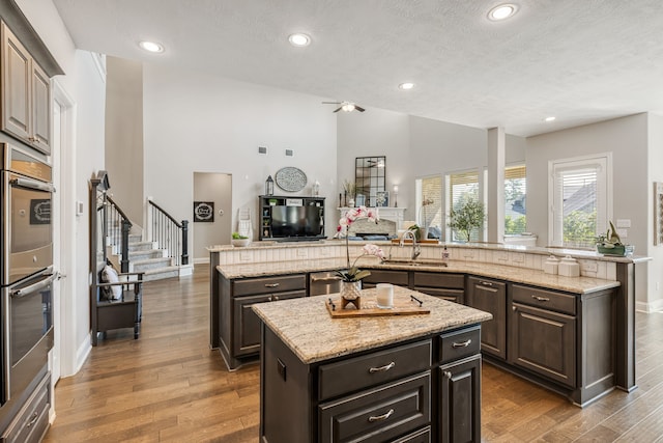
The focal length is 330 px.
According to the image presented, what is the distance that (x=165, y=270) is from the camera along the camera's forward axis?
23.0 ft

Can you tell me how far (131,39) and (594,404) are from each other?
4.46 m

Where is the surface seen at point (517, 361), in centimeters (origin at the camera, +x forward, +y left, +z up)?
(275, -155, -116)

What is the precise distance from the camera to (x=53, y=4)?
85.7 inches

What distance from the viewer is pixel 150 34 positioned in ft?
8.22

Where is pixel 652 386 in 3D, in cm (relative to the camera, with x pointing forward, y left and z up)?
(266, -259, -133)

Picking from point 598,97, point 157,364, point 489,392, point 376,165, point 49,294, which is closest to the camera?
point 49,294

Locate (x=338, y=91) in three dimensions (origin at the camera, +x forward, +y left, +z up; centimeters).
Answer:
(368, -8, 144)

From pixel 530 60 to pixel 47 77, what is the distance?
11.6ft

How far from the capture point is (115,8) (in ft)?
7.19

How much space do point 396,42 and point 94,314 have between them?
391 cm

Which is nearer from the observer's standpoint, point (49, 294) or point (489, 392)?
point (49, 294)

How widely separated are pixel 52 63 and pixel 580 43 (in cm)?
361

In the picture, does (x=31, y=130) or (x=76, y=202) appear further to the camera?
(x=76, y=202)

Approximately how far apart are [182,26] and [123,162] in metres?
6.50

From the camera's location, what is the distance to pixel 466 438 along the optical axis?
170 centimetres

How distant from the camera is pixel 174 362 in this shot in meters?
3.08

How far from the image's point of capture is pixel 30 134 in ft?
5.36

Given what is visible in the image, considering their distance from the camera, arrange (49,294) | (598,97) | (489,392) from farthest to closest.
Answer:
(598,97)
(489,392)
(49,294)

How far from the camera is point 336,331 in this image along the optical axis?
4.91 feet

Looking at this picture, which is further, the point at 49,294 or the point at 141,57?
the point at 141,57

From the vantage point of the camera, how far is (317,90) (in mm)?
3670

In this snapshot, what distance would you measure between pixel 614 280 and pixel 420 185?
22.1 feet
